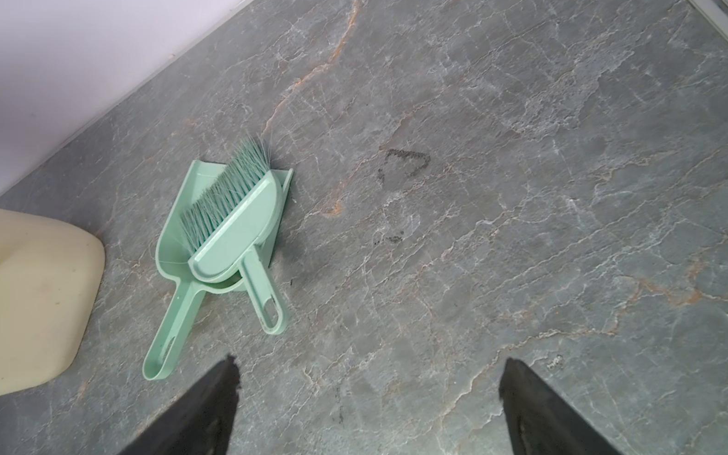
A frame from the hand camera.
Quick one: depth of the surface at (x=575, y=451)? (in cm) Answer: Around 6.7 cm
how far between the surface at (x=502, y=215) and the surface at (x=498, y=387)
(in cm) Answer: Around 11.4 cm
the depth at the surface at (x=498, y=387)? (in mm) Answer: Around 224 mm
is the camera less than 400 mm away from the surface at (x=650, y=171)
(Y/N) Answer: Y
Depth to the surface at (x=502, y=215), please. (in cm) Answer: Around 23.8 cm
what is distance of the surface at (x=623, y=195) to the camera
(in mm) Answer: Around 209 mm
